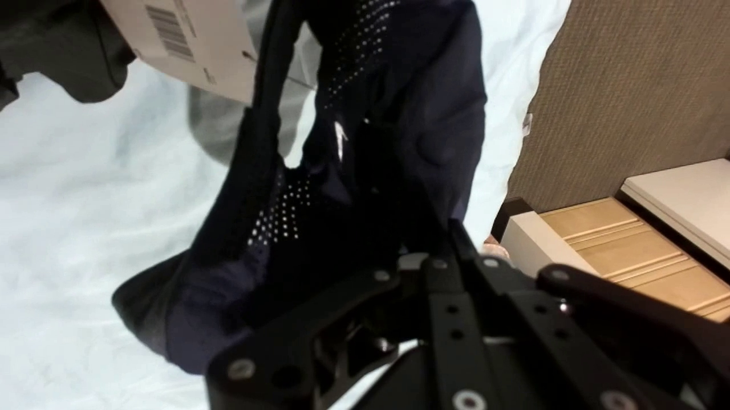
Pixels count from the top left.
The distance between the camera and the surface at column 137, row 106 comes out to 13.3 in.
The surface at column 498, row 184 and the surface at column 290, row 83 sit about 12.8 in from each other.
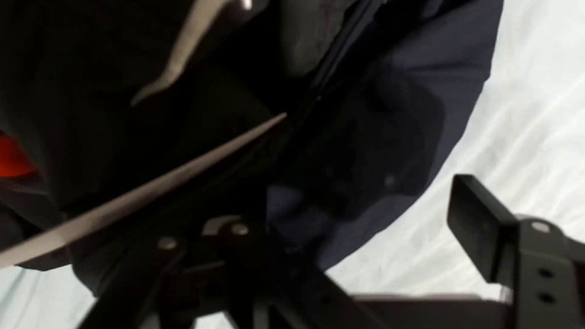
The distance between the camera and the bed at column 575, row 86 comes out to 16.0 in.
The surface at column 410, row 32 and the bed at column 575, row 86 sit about 13.1 in from each other.
